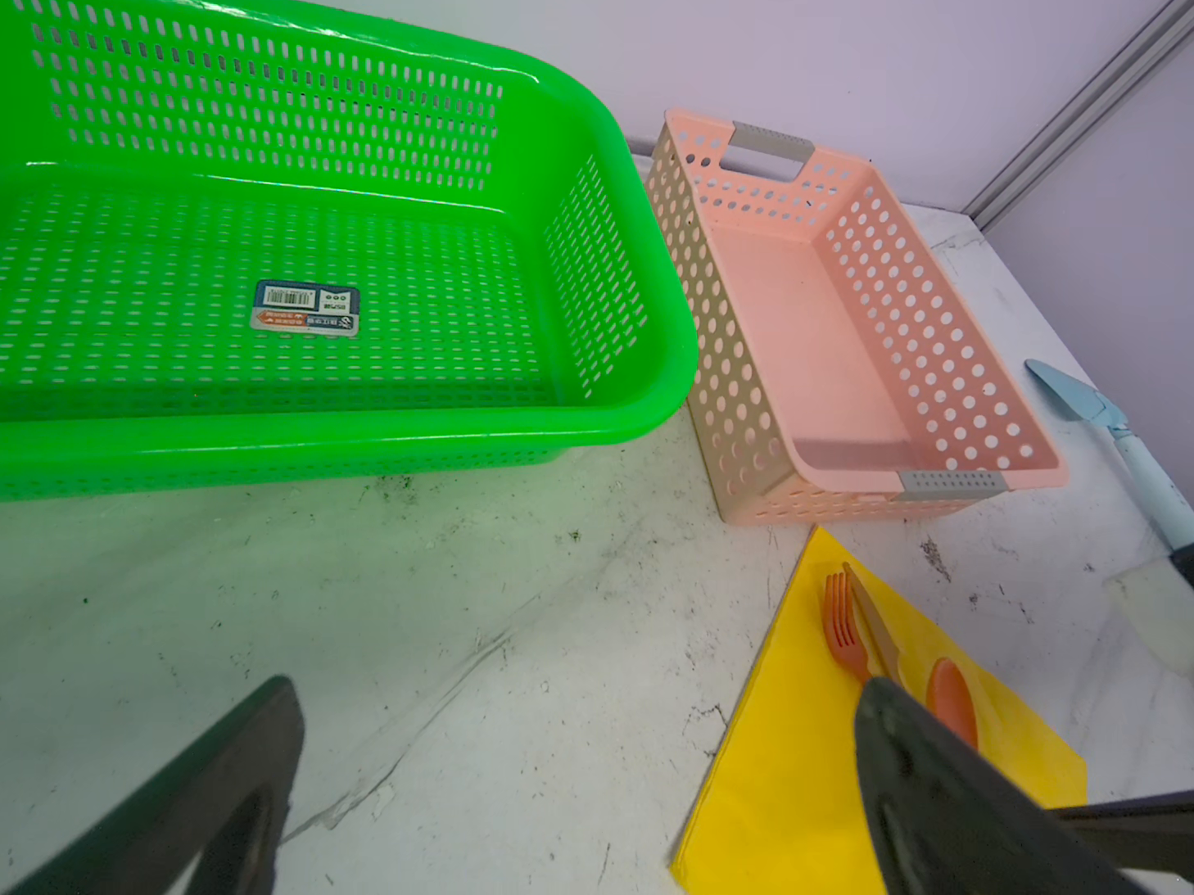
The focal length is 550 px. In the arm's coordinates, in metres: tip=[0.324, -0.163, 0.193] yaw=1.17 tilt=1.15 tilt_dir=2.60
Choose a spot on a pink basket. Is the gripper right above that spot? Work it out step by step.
Pink basket: pixel (862, 412)
Spot straight below the gripper: (450, 802)
Error right in the image ≈ 0.283 m
Error up in the image ≈ 0.235 m
Image right, in the arm's axes = (cos(yaw), sin(yaw)) = (cos(1.17), sin(1.17)) = (0.390, 0.921)
Image up, in the arm's axes = (-sin(yaw), cos(yaw)) = (-0.921, 0.390)
Move = error right * image right + error up * image up = 0.283 * (0.390, 0.921) + 0.235 * (-0.921, 0.390) = (-0.106, 0.352) m
Target = tip + move = (0.324, -0.163) + (-0.106, 0.352) = (0.218, 0.189) m
Distance to move = sqrt((-0.106)^2 + 0.352^2) = 0.368 m
Lined up (within 0.02 m)? 0.368 >= 0.02, so no
